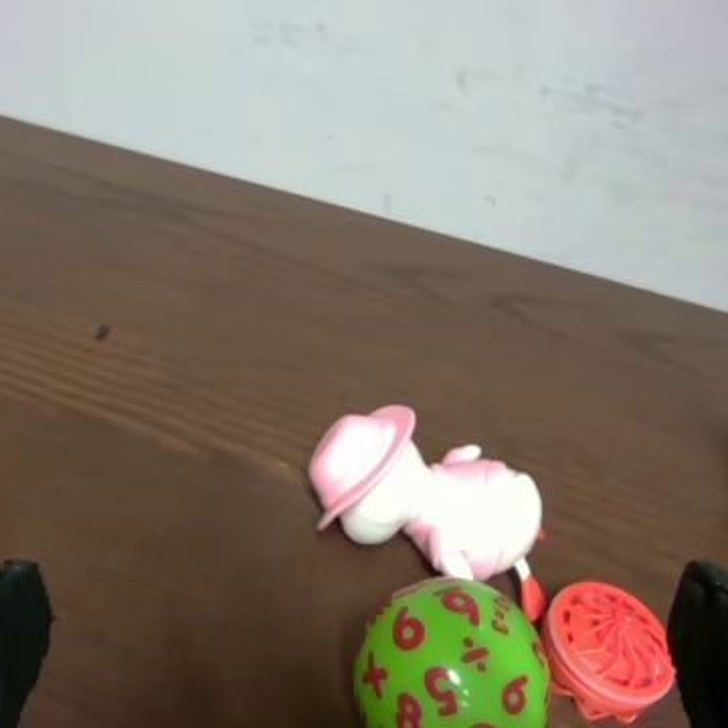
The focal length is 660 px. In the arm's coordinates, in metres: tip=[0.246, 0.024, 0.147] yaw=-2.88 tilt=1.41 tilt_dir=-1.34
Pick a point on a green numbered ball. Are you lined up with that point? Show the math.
Green numbered ball: pixel (449, 670)
Going straight down, the gripper lands: below the picture
Gap right in the picture ≈ 0.055 m
Gap up in the picture ≈ 0.051 m
Picture right, in the arm's axes = (cos(yaw), sin(yaw)) = (cos(-2.88), sin(-2.88)) = (-0.966, -0.259)
Picture up, in the arm's axes = (-sin(yaw), cos(yaw)) = (0.259, -0.966)
Move = gap right × picture right + gap up × picture up = 0.055 × (-0.966, -0.259) + 0.051 × (0.259, -0.966) = (-0.040, -0.064) m
Goal = tip + move = (0.246, 0.024) + (-0.040, -0.064) = (0.206, -0.040) m
Length of the move = √((-0.040)² + (-0.064)²) = 0.075 m
Lined up (within 0.02 m)? 0.075 ≥ 0.02, so no
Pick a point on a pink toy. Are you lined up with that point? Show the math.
Pink toy: pixel (462, 504)
Going straight down, the gripper lands: below the picture
Gap right in the picture ≈ 0.078 m
Gap up in the picture ≈ 0.141 m
Picture right, in the arm's axes = (cos(yaw), sin(yaw)) = (cos(-2.88), sin(-2.88)) = (-0.966, -0.259)
Picture up, in the arm's axes = (-sin(yaw), cos(yaw)) = (0.259, -0.966)
Move = gap right × picture right + gap up × picture up = 0.078 × (-0.966, -0.259) + 0.141 × (0.259, -0.966) = (-0.039, -0.156) m
Goal = tip + move = (0.246, 0.024) + (-0.039, -0.156) = (0.207, -0.132) m
Length of the move = √((-0.039)² + (-0.156)²) = 0.161 m
Lined up (within 0.02 m)? 0.161 ≥ 0.02, so no
